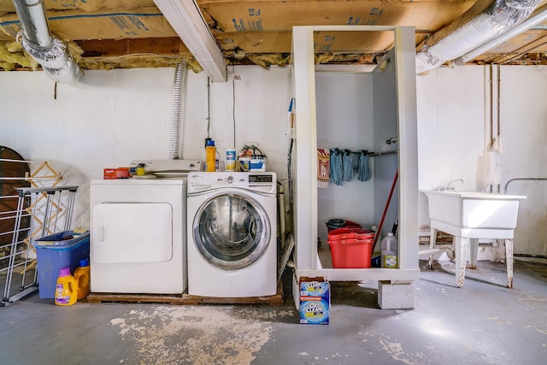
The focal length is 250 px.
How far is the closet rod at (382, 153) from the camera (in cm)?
244.1
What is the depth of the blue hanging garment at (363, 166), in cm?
259.4
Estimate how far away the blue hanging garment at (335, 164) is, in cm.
258.4
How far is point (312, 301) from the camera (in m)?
1.695
